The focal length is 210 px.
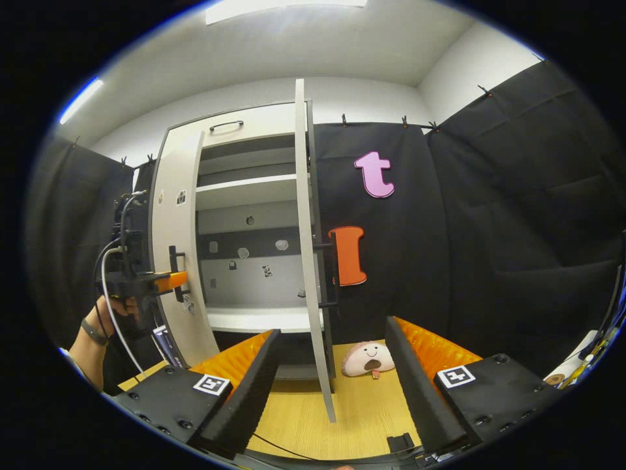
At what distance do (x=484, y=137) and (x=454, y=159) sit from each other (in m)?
0.24

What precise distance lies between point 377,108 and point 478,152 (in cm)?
96.6

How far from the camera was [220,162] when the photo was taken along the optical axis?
0.66 m

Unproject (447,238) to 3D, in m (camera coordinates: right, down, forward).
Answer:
(0.685, 0.017, 0.908)

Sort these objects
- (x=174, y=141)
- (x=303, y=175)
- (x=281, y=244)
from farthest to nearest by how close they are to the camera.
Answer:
(x=281, y=244) → (x=174, y=141) → (x=303, y=175)

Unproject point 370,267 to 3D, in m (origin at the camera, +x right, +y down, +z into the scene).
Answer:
(0.263, 0.173, 0.927)

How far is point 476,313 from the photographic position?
69.6 cm

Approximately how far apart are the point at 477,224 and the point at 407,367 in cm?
96.5

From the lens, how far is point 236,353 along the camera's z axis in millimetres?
102

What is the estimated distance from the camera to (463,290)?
800 millimetres

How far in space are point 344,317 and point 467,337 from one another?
670 millimetres

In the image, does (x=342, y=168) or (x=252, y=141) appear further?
(x=342, y=168)

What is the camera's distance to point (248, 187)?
561 mm

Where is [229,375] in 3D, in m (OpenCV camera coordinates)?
(-0.045, 0.080, 0.078)

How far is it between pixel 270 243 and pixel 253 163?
358mm

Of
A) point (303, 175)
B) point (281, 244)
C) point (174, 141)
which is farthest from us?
point (281, 244)

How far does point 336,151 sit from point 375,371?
3.726ft

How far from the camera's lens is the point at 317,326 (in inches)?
10.89

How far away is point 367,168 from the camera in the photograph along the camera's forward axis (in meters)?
0.94

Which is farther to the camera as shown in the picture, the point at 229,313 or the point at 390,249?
the point at 390,249

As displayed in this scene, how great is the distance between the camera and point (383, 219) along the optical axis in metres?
0.93

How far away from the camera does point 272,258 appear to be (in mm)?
807

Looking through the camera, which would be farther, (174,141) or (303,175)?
(174,141)
